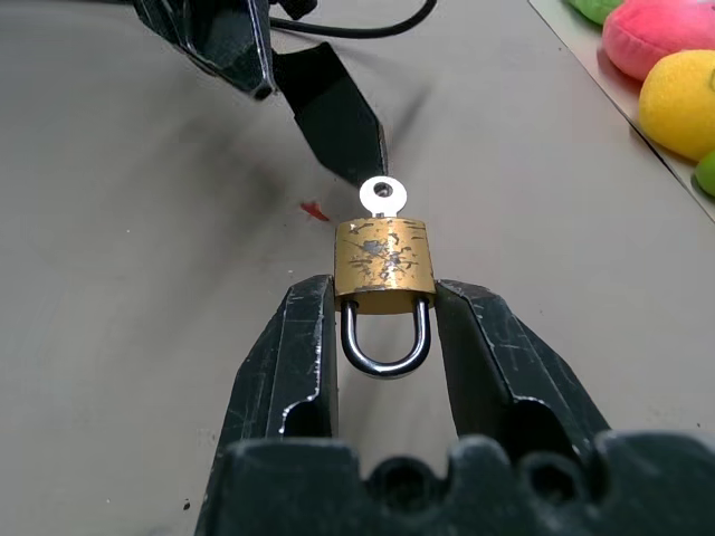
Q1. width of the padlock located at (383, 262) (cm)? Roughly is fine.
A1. 2 centimeters

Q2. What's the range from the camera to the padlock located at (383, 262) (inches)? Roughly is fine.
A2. 4 inches

